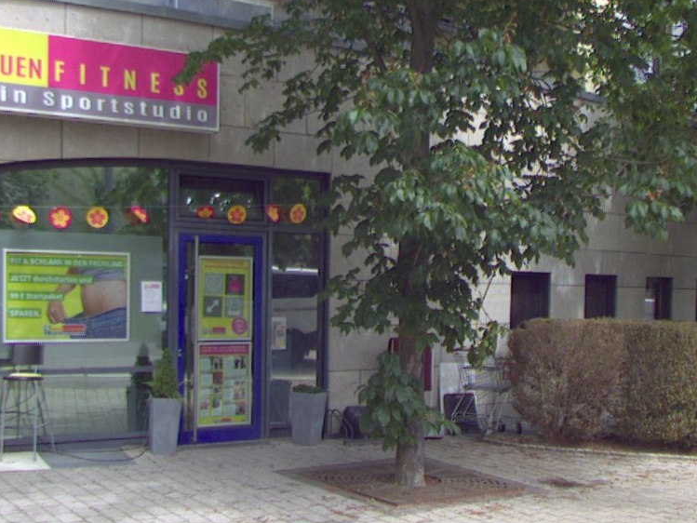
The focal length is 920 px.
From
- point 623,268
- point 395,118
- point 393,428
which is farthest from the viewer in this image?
point 623,268

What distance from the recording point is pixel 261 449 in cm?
931

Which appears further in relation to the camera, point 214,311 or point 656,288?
point 656,288

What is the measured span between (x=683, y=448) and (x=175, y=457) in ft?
18.5

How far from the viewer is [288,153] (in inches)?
399

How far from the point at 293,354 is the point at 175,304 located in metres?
1.54

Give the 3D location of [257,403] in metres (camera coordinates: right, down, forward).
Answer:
(-1.00, 1.50, 10.05)

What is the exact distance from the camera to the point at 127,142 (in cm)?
930

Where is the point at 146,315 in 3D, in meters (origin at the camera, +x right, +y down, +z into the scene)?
(-2.08, 0.54, 9.53)

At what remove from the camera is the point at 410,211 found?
7169 millimetres

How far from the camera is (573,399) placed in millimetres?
10332

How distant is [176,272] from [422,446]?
10.4 feet

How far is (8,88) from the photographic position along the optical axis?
28.3ft

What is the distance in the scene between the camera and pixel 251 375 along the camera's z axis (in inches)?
394

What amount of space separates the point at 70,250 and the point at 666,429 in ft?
21.7

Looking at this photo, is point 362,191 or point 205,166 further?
point 205,166

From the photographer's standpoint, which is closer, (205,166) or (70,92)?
(70,92)

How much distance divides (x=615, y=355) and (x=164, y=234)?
16.5 feet

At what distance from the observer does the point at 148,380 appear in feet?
30.6

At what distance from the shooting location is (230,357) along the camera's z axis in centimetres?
999

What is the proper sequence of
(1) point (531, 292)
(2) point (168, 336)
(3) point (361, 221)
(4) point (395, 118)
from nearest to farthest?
(4) point (395, 118)
(3) point (361, 221)
(2) point (168, 336)
(1) point (531, 292)

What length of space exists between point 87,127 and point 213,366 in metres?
2.70

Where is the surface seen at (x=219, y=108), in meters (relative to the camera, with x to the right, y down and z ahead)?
(-1.33, -1.51, 9.65)
